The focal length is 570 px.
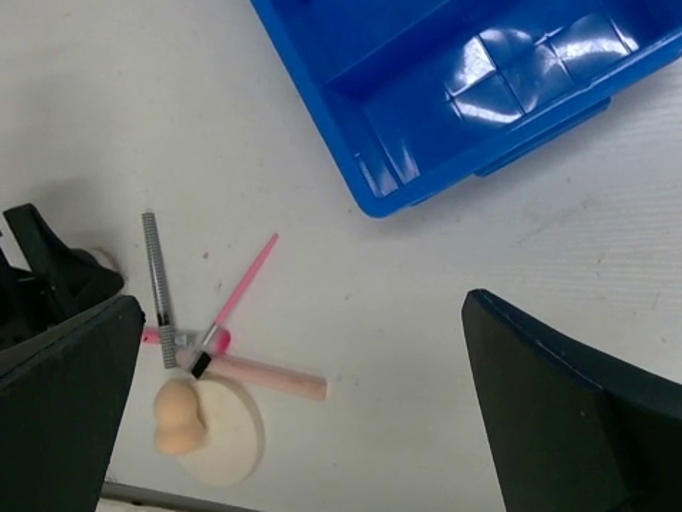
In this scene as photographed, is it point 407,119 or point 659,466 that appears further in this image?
point 407,119

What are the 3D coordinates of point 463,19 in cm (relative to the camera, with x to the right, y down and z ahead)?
(7.3, -14.2, 33.5)

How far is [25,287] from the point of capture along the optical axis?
1.249ft

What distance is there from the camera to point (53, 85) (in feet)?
1.61

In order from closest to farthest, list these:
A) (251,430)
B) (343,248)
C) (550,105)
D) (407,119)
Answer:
1. (550,105)
2. (407,119)
3. (343,248)
4. (251,430)

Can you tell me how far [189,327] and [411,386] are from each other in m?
0.19

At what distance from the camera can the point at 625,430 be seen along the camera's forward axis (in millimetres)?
73

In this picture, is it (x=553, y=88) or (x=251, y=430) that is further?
(x=251, y=430)

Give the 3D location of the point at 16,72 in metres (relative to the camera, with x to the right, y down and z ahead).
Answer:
(-0.302, -0.170, 0.505)

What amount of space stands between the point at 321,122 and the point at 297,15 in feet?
0.31

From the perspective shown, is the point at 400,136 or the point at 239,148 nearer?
the point at 400,136

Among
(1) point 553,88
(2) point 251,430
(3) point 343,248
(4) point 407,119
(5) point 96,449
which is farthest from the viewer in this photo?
(2) point 251,430

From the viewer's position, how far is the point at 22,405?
90 mm

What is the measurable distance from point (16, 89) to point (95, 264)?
20.6 cm

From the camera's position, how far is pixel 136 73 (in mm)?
457

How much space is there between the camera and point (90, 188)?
487 millimetres

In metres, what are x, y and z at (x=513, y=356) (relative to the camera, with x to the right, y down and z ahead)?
(0.034, 0.020, 0.114)

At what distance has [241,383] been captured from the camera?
0.45 m

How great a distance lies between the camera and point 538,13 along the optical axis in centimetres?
34.0

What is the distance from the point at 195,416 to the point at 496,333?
1.199 ft

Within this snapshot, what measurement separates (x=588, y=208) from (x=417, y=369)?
154 millimetres

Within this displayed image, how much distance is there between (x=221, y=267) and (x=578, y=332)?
0.26 meters

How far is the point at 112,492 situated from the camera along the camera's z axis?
52.0cm
